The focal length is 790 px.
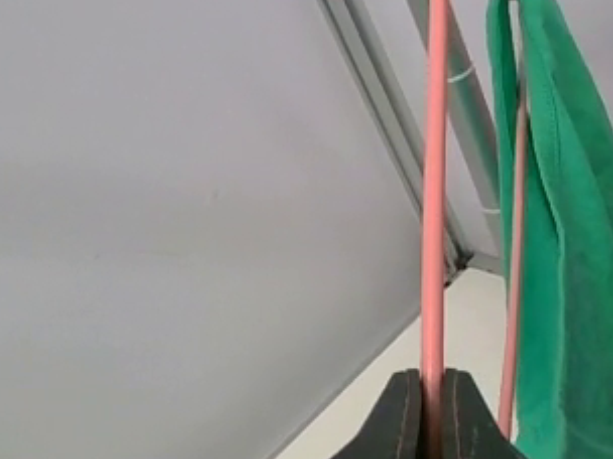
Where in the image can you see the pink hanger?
[432,111]

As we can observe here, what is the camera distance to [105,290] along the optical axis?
2.324ft

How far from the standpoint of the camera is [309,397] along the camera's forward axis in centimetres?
84.7

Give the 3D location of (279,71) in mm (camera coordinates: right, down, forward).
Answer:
(-23, -146, 764)

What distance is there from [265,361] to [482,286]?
24.2cm

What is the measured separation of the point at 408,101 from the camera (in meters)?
0.808

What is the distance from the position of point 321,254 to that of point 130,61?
265mm

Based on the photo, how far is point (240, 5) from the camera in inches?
28.90

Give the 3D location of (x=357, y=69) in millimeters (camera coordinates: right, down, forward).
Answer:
(53, -158, 801)

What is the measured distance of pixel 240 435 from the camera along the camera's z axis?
80.6 cm

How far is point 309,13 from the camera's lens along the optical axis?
77.1 centimetres

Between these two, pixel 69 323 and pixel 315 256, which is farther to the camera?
pixel 315 256

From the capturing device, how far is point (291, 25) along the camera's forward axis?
76.4 cm

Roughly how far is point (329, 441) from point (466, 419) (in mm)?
647

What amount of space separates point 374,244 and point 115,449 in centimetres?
33.2

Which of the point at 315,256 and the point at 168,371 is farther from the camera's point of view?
the point at 315,256

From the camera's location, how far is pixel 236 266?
77.3cm

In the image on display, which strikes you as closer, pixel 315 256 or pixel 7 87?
pixel 7 87
